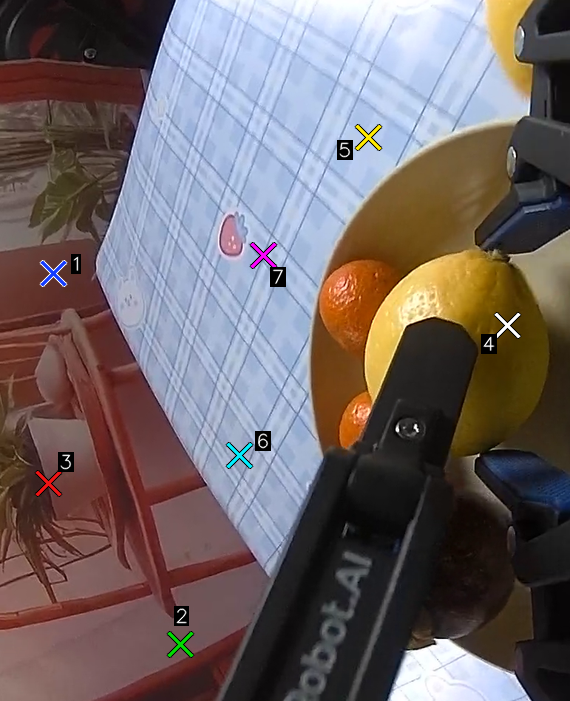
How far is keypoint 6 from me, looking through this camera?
approximately 13.8 inches
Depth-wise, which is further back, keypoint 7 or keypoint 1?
keypoint 1
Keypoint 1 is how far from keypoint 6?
approximately 22.5 inches
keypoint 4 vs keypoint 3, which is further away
keypoint 3
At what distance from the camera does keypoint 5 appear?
approximately 8.5 inches
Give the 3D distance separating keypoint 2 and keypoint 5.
approximately 28.2 inches
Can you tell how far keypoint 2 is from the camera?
approximately 27.3 inches
